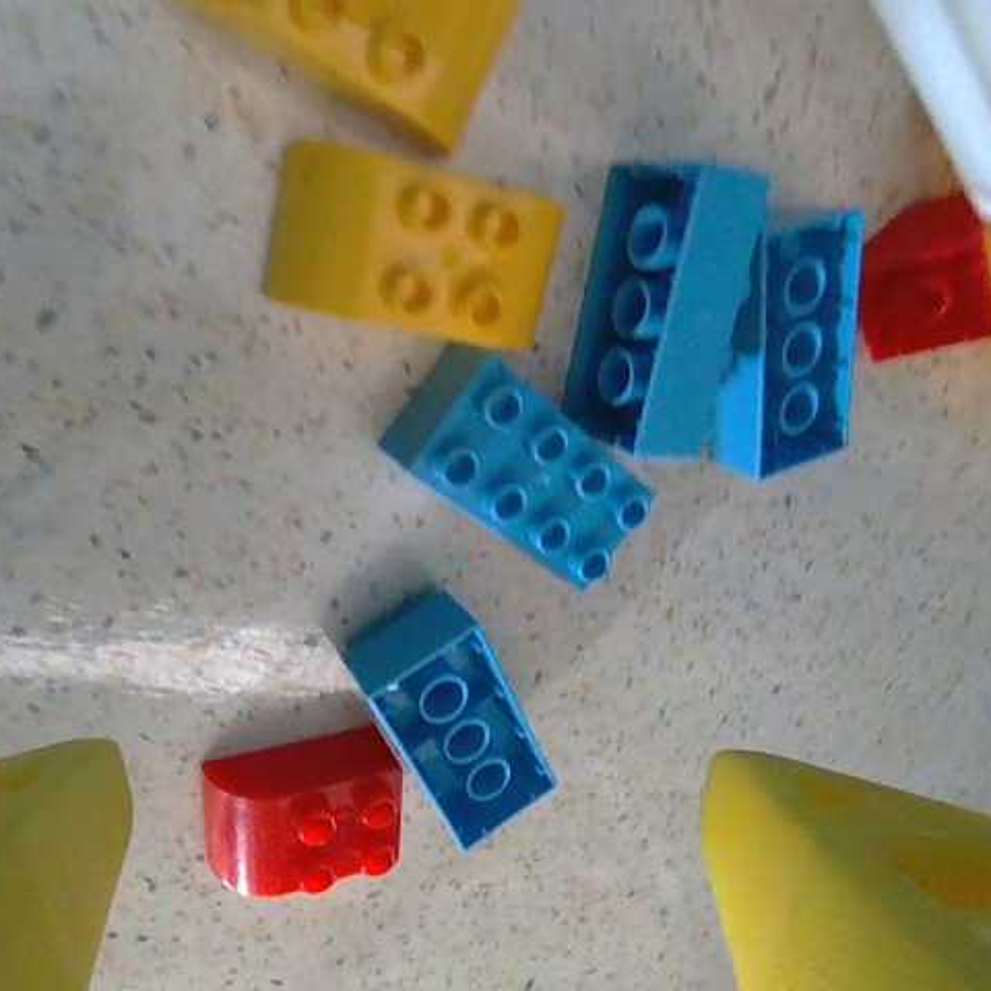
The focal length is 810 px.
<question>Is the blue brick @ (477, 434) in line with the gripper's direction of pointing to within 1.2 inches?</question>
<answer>Yes.</answer>
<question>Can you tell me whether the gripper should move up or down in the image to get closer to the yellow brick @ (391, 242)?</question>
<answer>Up.</answer>
